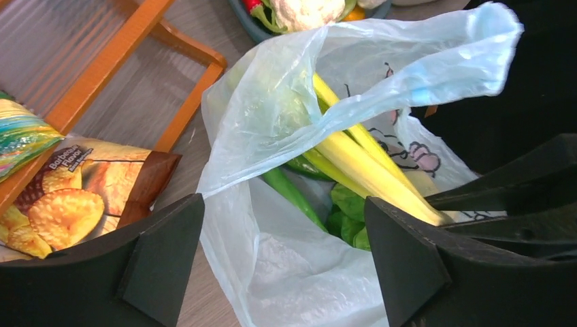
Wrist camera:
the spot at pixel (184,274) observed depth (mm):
123
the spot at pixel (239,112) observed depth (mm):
170
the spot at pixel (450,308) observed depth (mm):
72
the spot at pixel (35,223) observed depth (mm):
296
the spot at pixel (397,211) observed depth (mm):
116
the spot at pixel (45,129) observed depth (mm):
245
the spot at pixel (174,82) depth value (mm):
447
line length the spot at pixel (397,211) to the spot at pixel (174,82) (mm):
421
